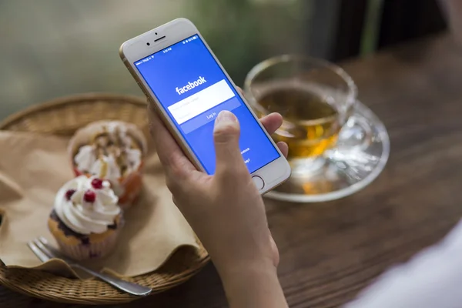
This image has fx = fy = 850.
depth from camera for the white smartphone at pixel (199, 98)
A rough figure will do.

~63 centimeters

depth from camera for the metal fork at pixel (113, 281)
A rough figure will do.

~63 centimeters

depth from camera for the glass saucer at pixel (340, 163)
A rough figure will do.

~76 centimeters

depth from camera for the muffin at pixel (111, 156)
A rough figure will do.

~71 centimeters

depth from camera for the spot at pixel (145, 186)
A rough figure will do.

~72 centimeters

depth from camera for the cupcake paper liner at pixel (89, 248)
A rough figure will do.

~65 centimeters

